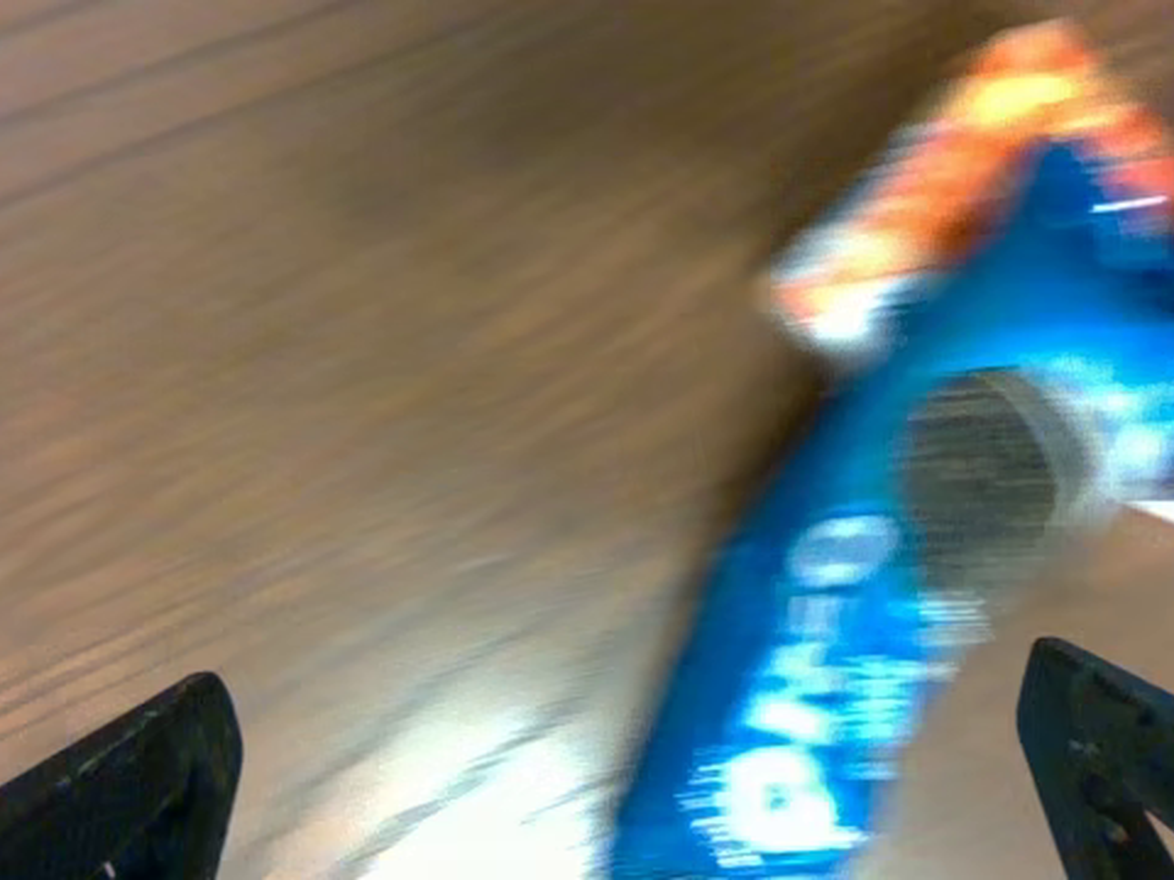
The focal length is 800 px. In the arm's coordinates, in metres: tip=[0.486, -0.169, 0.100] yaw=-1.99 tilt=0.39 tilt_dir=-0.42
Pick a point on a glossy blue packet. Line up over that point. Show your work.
Glossy blue packet: at (1094, 345)
Going straight down, the gripper lands at: (606, 559)
Gap right in the image ≈ 0.090 m
Gap up in the image ≈ 0.051 m
Image right, in the arm's axes = (cos(yaw), sin(yaw)) = (cos(-1.99), sin(-1.99)) = (-0.407, -0.913)
Image up, in the arm's axes = (-sin(yaw), cos(yaw)) = (0.913, -0.407)
Move = gap right · image right + gap up · image up = 0.090 · (-0.407, -0.913) + 0.051 · (0.913, -0.407) = (0.010, -0.103) m
Goal = tip + move = (0.486, -0.169) + (0.010, -0.103) = (0.496, -0.272) m
Length of the move = √(0.010² + (-0.103)²) = 0.103 m
Lined up already (within 0.02 m)? 0.103 ≥ 0.02, so no
